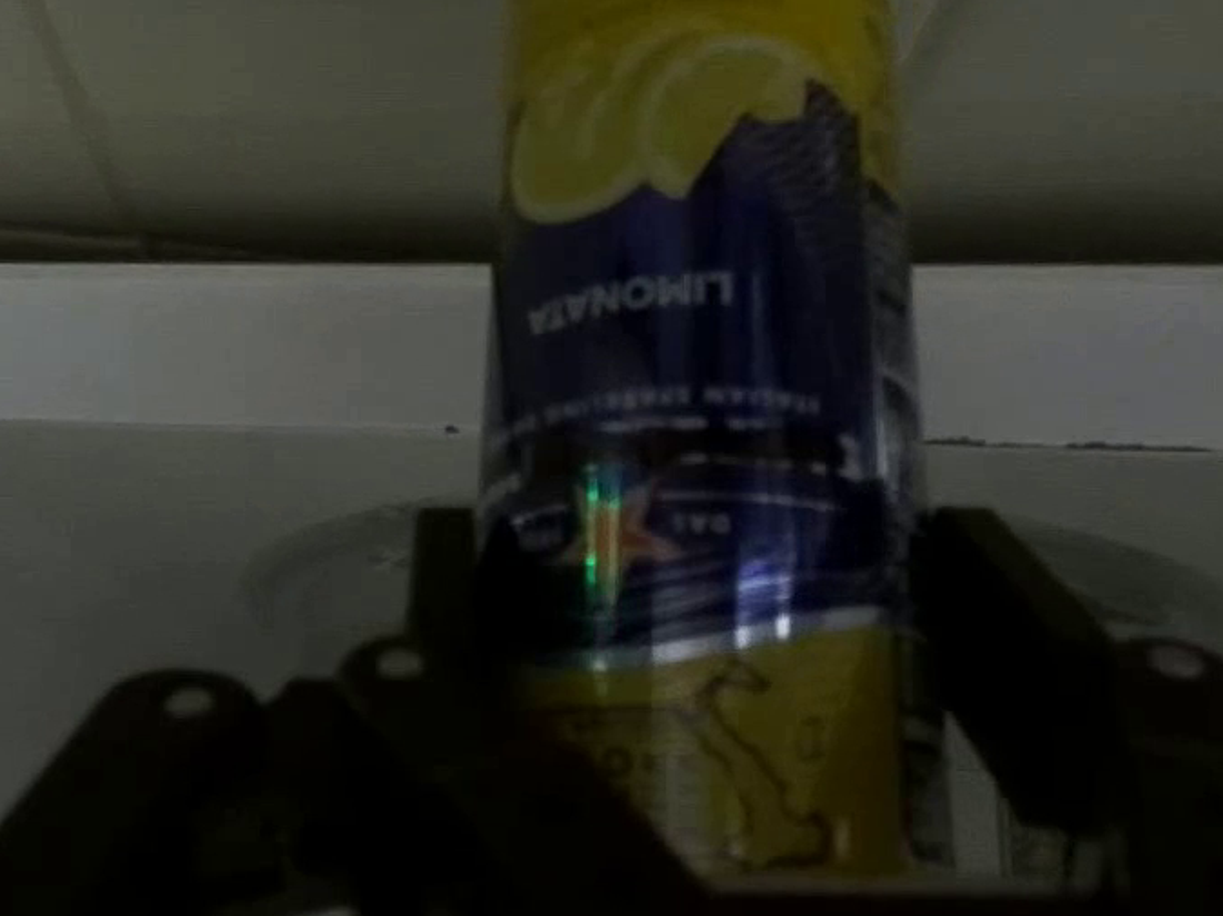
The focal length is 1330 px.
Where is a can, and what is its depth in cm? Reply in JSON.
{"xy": [703, 350], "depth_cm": 14.9}
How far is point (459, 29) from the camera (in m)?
0.230
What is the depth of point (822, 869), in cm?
13.6
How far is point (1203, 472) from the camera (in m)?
0.236
